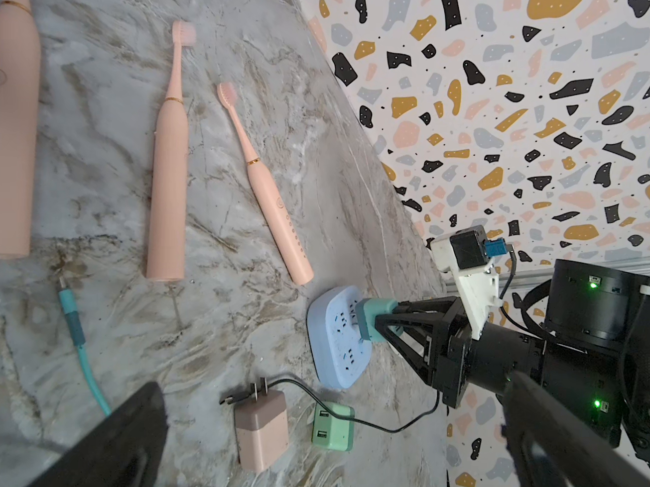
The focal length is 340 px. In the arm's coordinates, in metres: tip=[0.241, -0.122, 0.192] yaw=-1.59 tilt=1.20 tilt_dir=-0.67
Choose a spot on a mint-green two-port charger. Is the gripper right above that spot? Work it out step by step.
Mint-green two-port charger: pixel (333, 426)
Spot straight below the gripper: (51, 372)
Gap right in the image ≈ 0.254 m
Gap up in the image ≈ -0.061 m
Image right, in the arm's axes = (cos(yaw), sin(yaw)) = (cos(-1.59), sin(-1.59)) = (-0.019, -1.000)
Image up, in the arm's axes = (-sin(yaw), cos(yaw)) = (1.000, -0.019)
Move = gap right × image right + gap up × image up = 0.254 × (-0.019, -1.000) + (-0.061) × (1.000, -0.019) = (-0.066, -0.253) m
Goal = tip + move = (0.241, -0.122) + (-0.066, -0.253) = (0.175, -0.375) m
Length of the move = √((-0.066)² + (-0.253)²) = 0.261 m
Lined up (within 0.02 m)? 0.261 ≥ 0.02, so no
